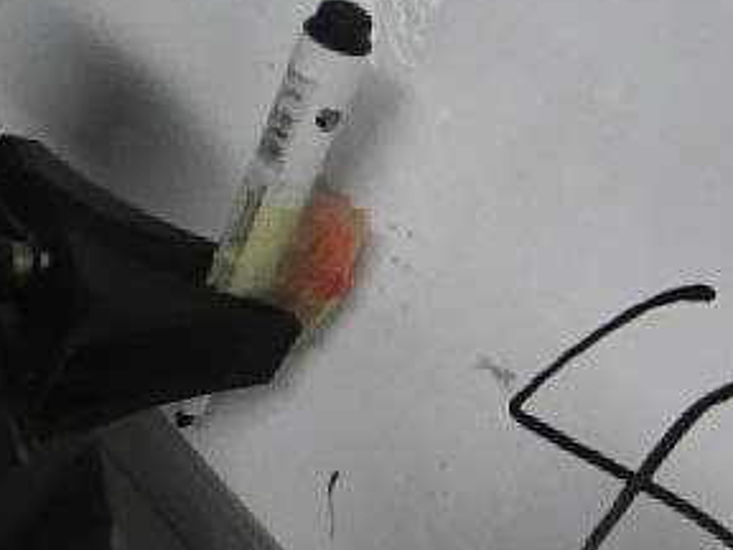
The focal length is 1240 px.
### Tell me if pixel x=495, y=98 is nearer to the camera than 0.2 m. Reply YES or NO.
NO.

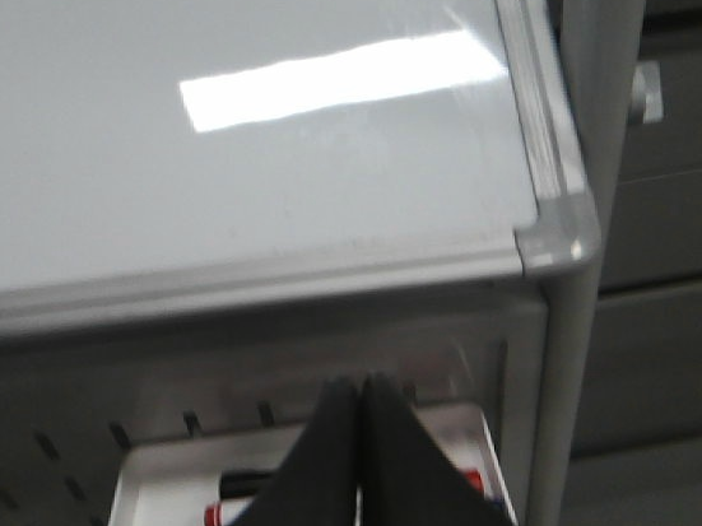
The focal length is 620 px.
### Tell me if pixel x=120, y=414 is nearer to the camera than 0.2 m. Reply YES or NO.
NO.

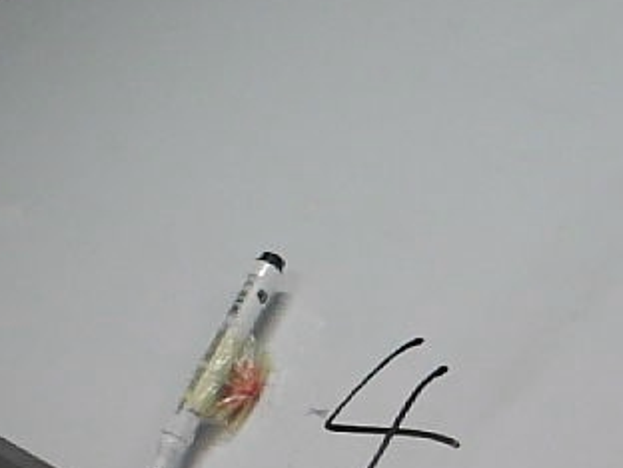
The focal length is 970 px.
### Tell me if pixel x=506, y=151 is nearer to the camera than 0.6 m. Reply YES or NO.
YES.

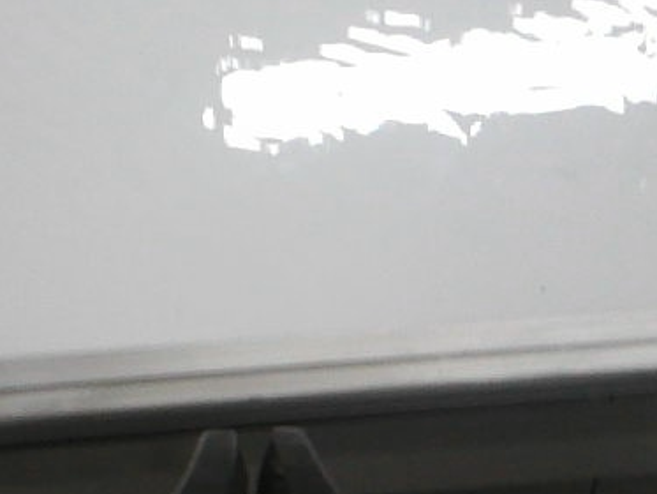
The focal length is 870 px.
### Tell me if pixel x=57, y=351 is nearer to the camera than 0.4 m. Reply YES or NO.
YES.

